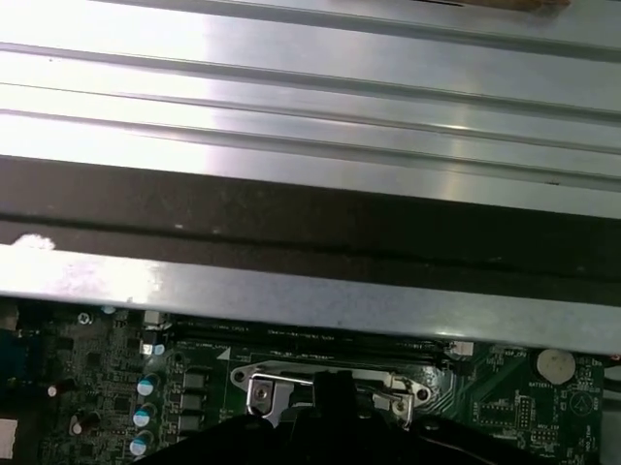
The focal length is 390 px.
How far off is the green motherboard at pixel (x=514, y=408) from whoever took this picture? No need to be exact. ~0.20 m
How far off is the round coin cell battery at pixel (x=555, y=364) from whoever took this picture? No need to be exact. ~0.19 m
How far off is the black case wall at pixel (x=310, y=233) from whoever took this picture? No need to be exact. ~0.05 m
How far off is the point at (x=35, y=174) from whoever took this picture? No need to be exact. ~0.05 m
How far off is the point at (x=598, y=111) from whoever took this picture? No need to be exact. ~0.23 m
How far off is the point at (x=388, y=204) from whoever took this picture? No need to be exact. ~0.05 m
